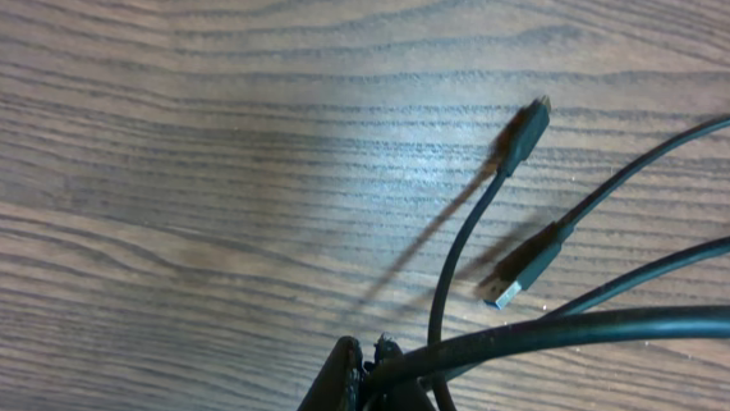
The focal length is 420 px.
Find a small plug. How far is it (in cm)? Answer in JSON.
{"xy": [519, 269], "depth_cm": 18.2}
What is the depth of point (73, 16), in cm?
15.6
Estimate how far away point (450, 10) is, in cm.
17.4
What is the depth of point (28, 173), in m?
0.156
